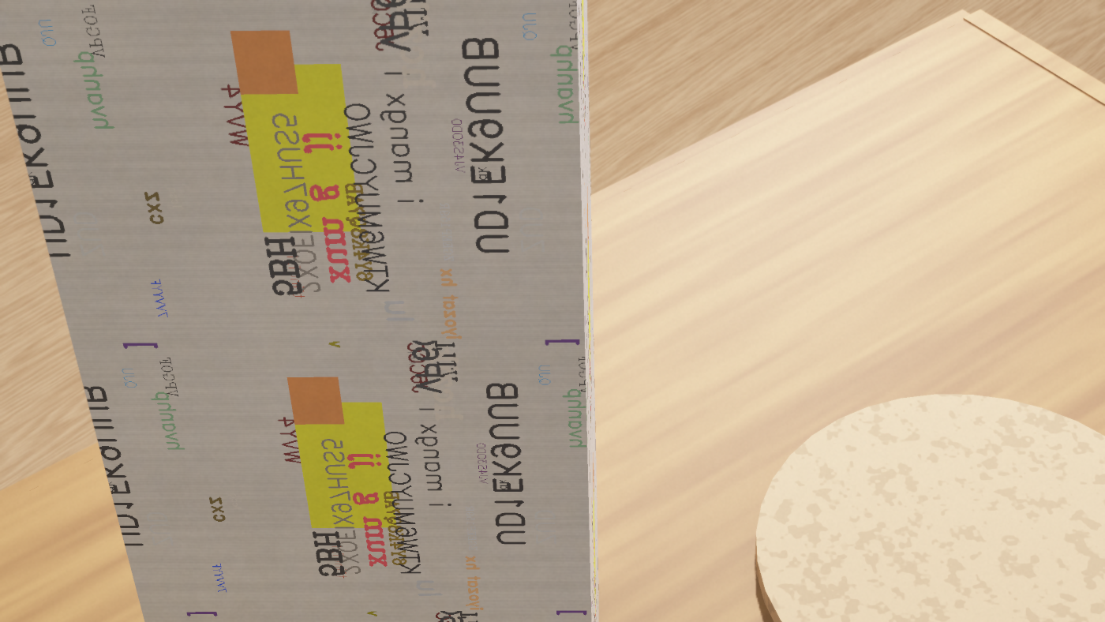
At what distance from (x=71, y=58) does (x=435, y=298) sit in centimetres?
5.6

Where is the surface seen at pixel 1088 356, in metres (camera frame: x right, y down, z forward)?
(0.122, 0.010, 0.457)

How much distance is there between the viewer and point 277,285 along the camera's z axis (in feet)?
0.86

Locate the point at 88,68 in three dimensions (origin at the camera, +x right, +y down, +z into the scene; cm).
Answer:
(-5.6, -2.9, 24.1)

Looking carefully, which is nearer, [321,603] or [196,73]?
[196,73]

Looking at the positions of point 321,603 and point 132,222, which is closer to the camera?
point 132,222

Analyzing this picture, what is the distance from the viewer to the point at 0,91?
2646 millimetres

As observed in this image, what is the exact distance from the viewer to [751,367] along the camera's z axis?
18.01 inches

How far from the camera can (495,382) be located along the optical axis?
27.5 cm

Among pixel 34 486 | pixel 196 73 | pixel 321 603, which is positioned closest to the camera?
pixel 196 73

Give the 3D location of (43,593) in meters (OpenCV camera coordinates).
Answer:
(-0.105, 0.058, 0.414)

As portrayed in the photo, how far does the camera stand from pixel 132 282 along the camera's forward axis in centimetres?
26.4

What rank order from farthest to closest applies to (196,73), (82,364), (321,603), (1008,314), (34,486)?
(1008,314) → (34,486) → (321,603) → (82,364) → (196,73)

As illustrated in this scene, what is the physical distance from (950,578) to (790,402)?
0.06 meters

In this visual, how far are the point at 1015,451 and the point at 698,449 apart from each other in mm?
68

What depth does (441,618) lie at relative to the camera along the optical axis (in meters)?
0.31

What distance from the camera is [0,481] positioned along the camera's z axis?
212.8cm

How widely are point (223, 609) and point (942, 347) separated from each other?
0.21m

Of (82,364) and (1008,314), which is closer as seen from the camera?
(82,364)

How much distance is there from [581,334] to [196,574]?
7.7 cm

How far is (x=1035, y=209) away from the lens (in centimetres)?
49.6

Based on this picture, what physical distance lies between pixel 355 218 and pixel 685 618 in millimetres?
174

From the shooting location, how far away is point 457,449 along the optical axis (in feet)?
0.93
